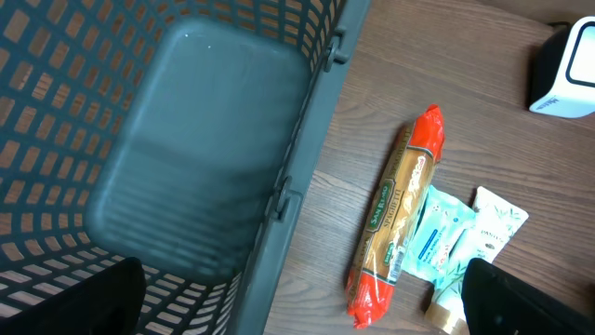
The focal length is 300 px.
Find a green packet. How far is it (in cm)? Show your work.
Location: (447, 217)
Opposite edges: (416, 275), (455, 197)
Size in pixels = √((455 - 416)² + (275 - 197)²) = 87 px
Physical size ≈ 12.5 cm
Distance = focal length × physical size / size in pixels = 300 × 12.5 / 87 = 43.1 cm
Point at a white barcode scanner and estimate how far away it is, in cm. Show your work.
Location: (562, 84)
Opposite edges: (561, 30), (561, 116)
Size in pixels = 116 - 30 = 86 px
Physical size ≈ 13.1 cm
Distance = focal length × physical size / size in pixels = 300 × 13.1 / 86 = 45.7 cm
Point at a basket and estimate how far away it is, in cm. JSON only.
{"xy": [170, 96], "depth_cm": 44.3}
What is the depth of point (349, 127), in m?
0.47
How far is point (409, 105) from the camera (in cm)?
48.2
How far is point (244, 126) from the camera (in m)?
0.44
